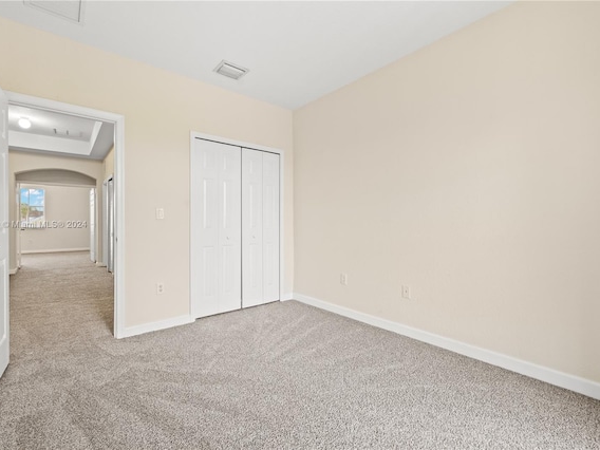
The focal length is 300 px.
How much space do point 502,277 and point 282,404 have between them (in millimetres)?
1831

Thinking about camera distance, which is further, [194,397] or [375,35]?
[375,35]

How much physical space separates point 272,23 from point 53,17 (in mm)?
1674

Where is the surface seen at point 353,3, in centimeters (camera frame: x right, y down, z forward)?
(38, -160, 221)

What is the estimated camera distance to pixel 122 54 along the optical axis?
278 centimetres

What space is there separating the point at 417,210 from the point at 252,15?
212 cm

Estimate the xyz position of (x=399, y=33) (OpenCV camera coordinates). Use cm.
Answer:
(82, -159, 256)

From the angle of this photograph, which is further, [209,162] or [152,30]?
[209,162]

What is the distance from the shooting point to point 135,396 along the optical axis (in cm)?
184

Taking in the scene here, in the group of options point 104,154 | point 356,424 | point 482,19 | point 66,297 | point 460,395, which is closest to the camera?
point 356,424

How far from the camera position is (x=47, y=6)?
7.09ft

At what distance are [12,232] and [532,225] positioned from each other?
8.40m

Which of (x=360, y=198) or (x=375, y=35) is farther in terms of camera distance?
(x=360, y=198)

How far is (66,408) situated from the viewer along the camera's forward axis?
1706 mm

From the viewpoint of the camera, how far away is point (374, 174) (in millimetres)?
3231

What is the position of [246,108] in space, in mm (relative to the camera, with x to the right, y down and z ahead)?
(-666, -1447, 3755)

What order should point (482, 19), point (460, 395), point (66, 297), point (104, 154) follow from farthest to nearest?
point (104, 154) → point (66, 297) → point (482, 19) → point (460, 395)

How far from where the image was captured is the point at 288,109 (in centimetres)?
420

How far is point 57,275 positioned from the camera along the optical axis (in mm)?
5851

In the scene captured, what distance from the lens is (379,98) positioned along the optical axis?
10.4 ft

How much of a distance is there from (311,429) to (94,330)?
8.18 ft

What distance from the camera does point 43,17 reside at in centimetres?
226

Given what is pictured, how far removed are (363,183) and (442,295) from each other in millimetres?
1357
